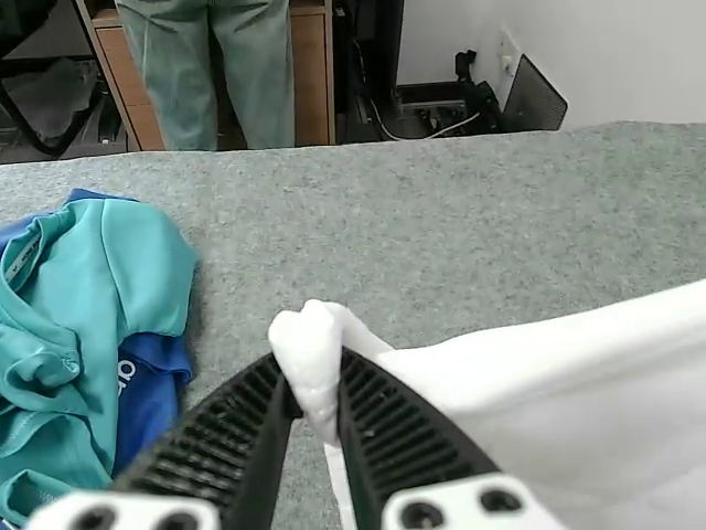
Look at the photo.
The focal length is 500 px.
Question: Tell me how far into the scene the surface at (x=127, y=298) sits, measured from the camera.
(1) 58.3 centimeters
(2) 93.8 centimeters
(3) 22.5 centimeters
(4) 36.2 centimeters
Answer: (4) 36.2 centimeters

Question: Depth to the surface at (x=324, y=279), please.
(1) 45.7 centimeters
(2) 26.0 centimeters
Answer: (1) 45.7 centimeters

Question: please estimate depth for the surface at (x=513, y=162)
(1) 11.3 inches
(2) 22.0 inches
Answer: (2) 22.0 inches

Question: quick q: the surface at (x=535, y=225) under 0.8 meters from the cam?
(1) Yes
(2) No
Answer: (1) Yes

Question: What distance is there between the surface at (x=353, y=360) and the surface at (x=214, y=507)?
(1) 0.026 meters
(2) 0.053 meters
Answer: (2) 0.053 meters

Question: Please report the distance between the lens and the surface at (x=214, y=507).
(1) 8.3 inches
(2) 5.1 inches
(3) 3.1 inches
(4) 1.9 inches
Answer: (3) 3.1 inches

